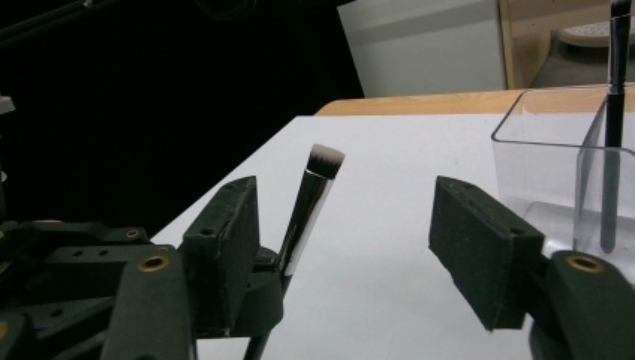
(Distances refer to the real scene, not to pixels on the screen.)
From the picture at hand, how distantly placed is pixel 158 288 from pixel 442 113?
475 mm

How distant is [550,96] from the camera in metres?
0.206

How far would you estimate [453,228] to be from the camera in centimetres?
8.8

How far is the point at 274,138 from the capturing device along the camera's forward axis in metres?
0.596

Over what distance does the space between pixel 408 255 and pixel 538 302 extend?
21.6 centimetres

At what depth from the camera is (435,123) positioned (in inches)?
16.55

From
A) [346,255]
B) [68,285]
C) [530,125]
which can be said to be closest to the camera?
[68,285]

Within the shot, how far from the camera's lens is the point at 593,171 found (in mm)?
163

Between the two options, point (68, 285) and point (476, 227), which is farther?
point (68, 285)

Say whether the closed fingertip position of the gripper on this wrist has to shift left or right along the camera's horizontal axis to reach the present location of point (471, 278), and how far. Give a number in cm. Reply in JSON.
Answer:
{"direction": "right", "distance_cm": 2.9}

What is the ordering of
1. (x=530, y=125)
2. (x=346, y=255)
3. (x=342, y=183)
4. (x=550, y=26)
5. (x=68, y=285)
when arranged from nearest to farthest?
(x=68, y=285), (x=530, y=125), (x=346, y=255), (x=342, y=183), (x=550, y=26)

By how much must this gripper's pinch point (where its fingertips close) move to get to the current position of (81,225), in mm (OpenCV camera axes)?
(-110, 11, 26)

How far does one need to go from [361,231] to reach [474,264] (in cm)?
24.3

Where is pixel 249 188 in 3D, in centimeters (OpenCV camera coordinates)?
(-2.0, 0.2, 9.6)

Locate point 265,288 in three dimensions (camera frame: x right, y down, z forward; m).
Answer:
(-0.017, 0.038, 0.113)

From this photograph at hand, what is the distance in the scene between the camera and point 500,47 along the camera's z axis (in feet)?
4.156

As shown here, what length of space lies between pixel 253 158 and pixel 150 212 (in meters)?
0.835

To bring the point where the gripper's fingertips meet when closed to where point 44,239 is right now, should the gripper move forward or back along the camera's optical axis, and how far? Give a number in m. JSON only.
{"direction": "forward", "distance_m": 0.018}

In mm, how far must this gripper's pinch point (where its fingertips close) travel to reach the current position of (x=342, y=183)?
287

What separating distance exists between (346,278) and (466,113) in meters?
0.299

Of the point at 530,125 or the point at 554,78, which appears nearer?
the point at 530,125

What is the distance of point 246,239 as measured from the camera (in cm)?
8.9

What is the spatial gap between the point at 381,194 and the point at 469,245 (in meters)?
0.275

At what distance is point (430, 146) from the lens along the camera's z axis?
387mm

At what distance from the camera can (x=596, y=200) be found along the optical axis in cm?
17.1

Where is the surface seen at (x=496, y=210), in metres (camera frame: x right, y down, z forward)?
(0.043, 0.007, 0.077)

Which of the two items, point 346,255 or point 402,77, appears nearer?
point 346,255
